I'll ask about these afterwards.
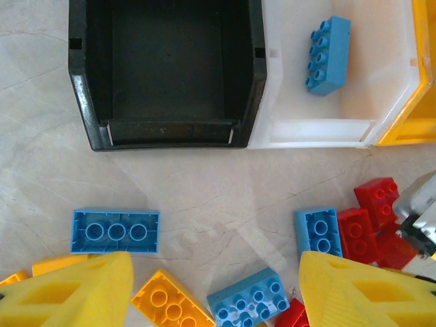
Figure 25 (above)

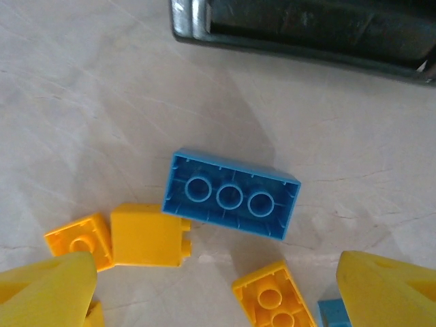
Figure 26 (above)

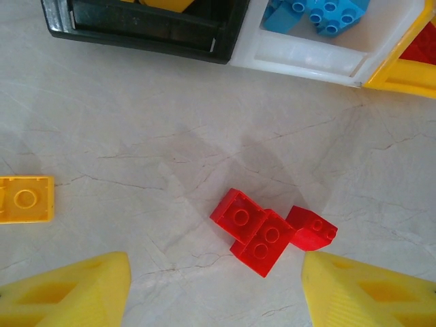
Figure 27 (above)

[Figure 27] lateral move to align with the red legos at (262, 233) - 39 mm right.
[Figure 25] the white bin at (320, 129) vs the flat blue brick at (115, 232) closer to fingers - The flat blue brick.
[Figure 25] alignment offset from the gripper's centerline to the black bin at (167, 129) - 35 mm left, 8 mm up.
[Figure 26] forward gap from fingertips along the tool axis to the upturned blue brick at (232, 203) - 45 mm.
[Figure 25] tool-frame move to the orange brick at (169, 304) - 35 mm left, 116 mm down, 70 mm forward.
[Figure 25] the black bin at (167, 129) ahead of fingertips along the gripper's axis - 122 mm.
